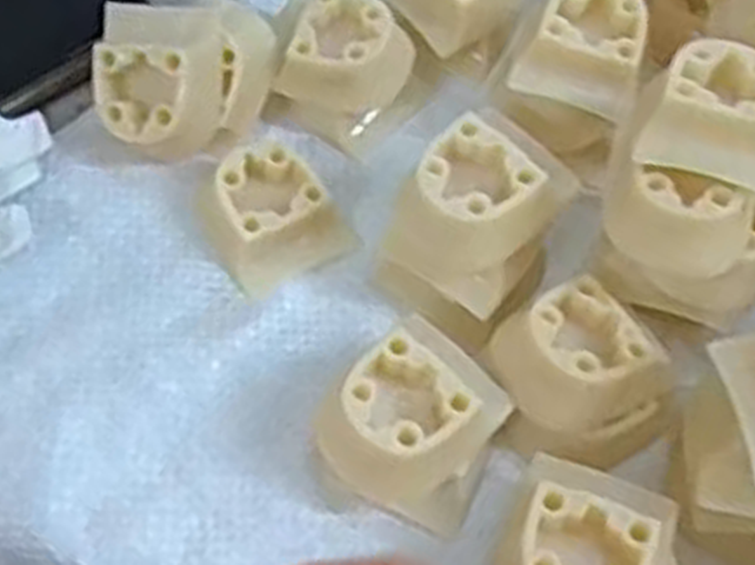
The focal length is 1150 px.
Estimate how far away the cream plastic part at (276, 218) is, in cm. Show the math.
Edges: (233, 149), (301, 273)
True size: about 4.2 cm
Size in pixels = sqrt((301 - 233)^2 + (273 - 149)^2) = 141 px
Distance from the camera = focal length * true size / size in pixels = 1150 * 4.2 / 141 = 34.3 cm
